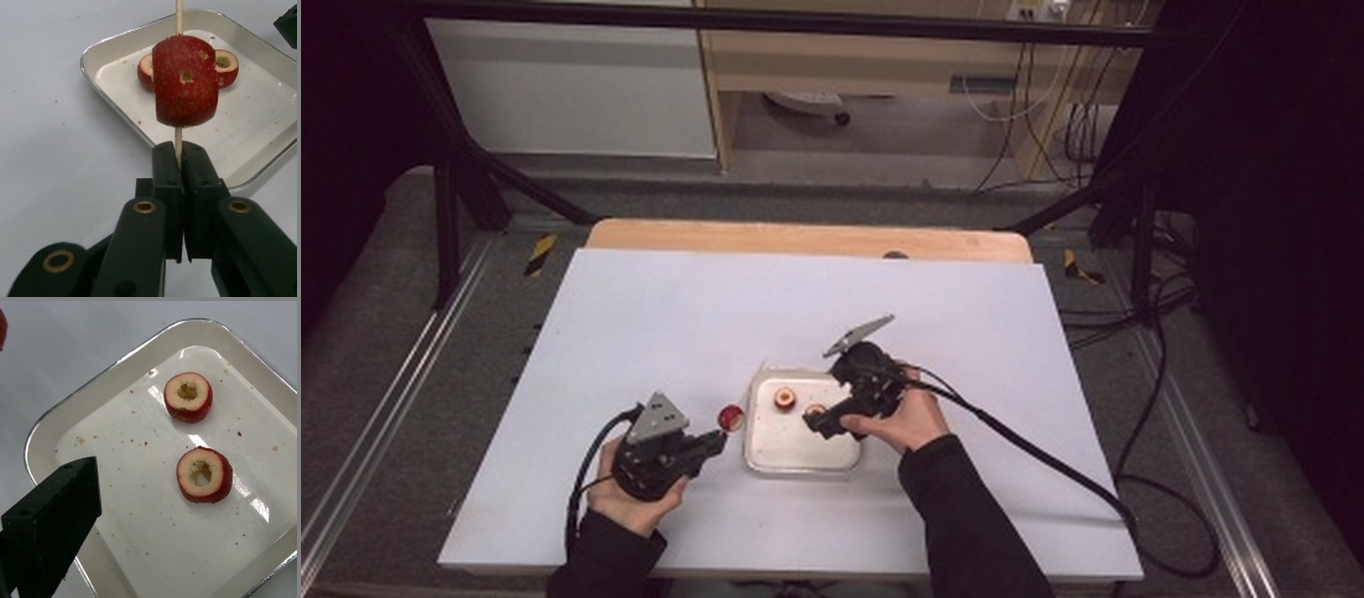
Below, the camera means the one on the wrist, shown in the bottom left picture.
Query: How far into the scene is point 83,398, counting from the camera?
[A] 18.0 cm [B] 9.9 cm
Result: [A]
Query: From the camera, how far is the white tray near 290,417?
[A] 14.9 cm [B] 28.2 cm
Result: [A]
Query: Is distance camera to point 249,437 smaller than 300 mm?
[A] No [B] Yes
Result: [B]
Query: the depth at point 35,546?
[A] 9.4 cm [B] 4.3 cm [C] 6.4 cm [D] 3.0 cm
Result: [C]
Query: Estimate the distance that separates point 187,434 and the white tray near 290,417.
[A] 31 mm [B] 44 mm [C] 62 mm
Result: [C]
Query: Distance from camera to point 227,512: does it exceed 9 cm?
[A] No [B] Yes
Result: [B]
